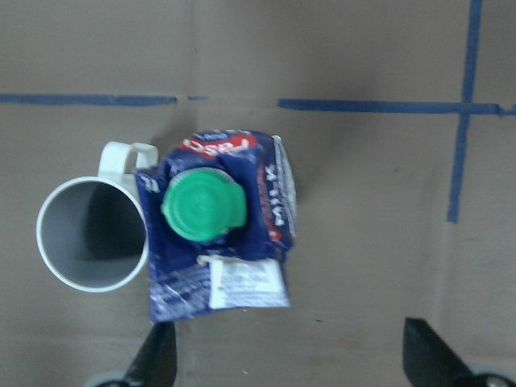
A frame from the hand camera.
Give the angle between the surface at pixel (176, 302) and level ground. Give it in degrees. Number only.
9

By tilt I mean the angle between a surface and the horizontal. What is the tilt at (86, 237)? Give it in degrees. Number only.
78

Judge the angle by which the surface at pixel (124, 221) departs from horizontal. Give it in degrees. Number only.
24

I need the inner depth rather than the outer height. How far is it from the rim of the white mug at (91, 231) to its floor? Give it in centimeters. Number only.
8.2

